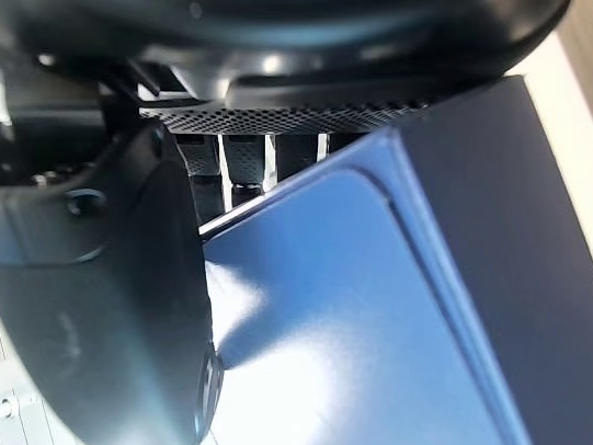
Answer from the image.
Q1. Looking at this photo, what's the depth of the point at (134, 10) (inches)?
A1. 1.7

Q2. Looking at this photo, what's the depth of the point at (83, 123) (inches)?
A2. 2.0

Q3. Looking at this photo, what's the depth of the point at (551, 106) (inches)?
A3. 5.3

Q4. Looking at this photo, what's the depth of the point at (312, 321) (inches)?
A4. 2.6

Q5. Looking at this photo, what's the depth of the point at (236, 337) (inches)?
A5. 3.2

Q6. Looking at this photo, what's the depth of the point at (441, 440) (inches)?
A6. 2.5

